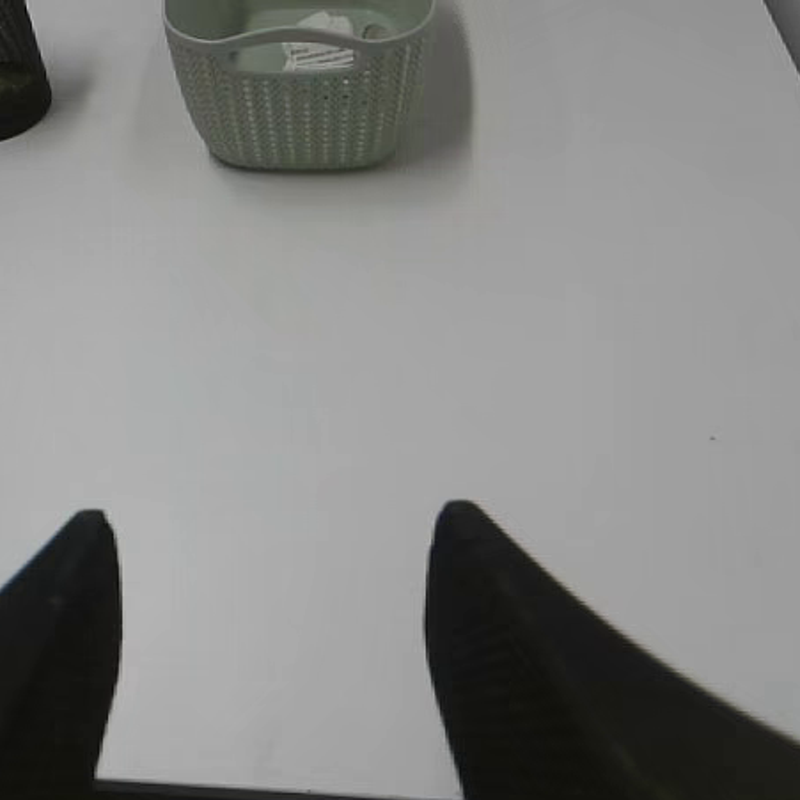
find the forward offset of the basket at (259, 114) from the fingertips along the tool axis 40.3 cm
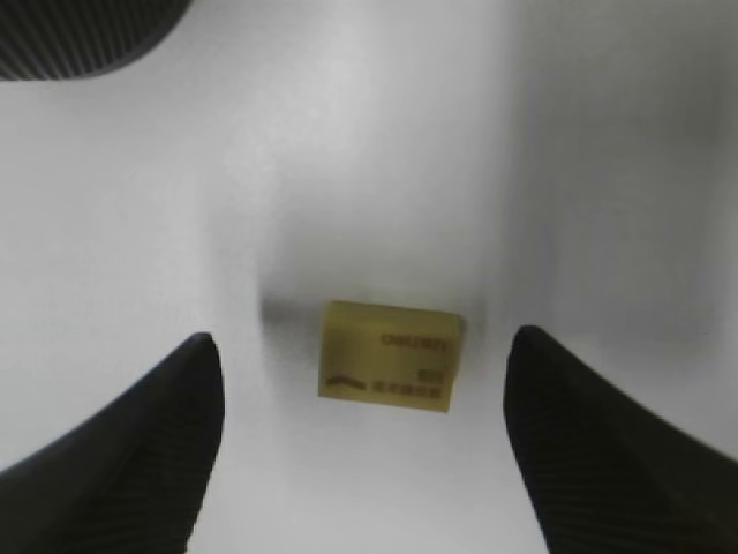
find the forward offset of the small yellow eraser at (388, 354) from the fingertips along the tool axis 0.9 cm
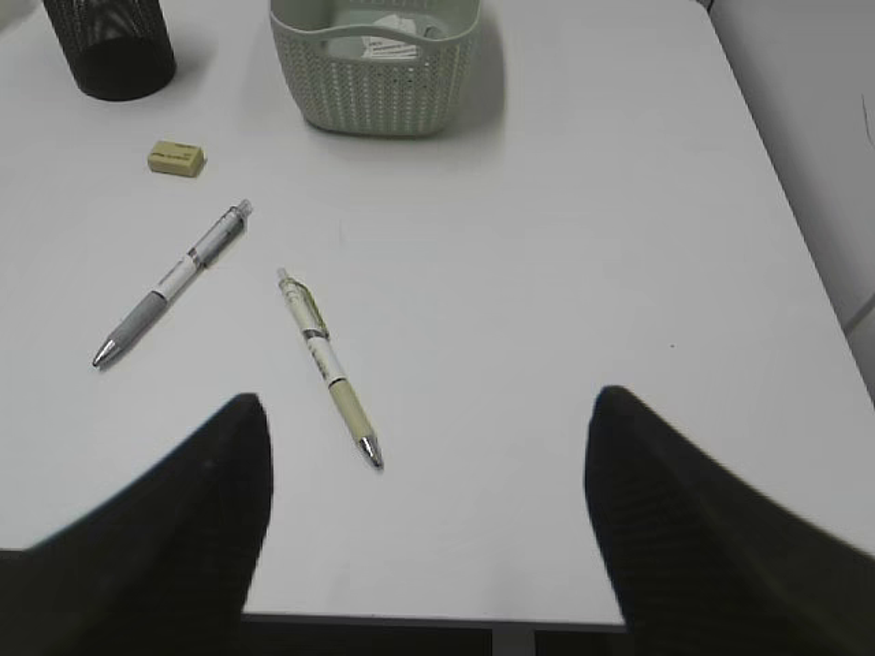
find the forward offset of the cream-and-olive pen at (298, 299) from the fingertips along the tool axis 27.5 cm
